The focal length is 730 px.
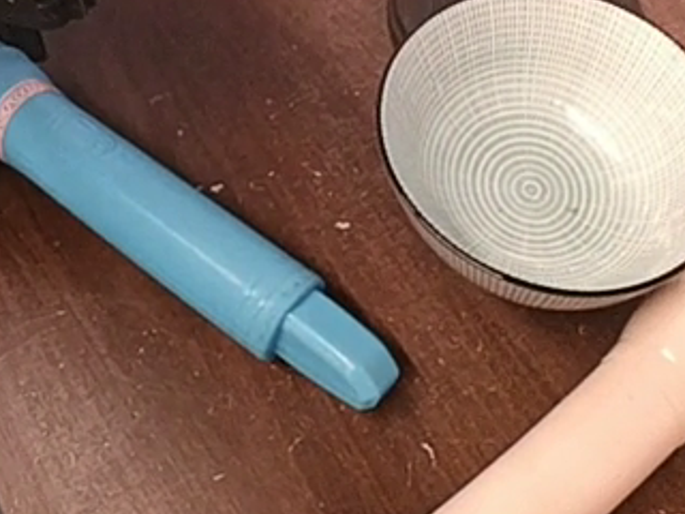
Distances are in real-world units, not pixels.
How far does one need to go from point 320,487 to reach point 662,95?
166mm

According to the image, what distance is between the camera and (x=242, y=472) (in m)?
0.22

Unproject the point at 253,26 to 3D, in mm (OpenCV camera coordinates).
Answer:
(-37, -101, 307)

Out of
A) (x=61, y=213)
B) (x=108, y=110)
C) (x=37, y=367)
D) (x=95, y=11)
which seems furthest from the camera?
(x=95, y=11)

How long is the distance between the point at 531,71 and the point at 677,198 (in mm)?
66

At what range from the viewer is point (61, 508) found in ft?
0.72

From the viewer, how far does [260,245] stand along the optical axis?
22.8 centimetres

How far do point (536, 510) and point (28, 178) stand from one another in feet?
0.68

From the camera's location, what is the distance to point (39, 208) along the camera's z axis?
0.27 meters

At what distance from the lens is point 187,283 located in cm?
22.7

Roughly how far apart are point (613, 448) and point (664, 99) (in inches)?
4.40

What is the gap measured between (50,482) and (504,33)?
0.706 ft

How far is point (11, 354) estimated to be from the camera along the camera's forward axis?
244 millimetres

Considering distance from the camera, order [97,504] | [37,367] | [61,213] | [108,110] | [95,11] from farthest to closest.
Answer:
[95,11] > [108,110] > [61,213] > [37,367] > [97,504]

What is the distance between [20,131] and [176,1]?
112mm

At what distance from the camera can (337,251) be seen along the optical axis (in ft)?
0.84

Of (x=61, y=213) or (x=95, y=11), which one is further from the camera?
(x=95, y=11)

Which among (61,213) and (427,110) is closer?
(427,110)

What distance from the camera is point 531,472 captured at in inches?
7.33

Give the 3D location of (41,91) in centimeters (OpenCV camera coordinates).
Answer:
(-11.3, -6.3, 25.4)

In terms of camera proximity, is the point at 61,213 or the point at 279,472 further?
the point at 61,213

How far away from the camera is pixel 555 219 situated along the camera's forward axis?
242mm

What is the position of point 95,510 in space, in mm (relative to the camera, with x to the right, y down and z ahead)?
(-79, 84, 218)
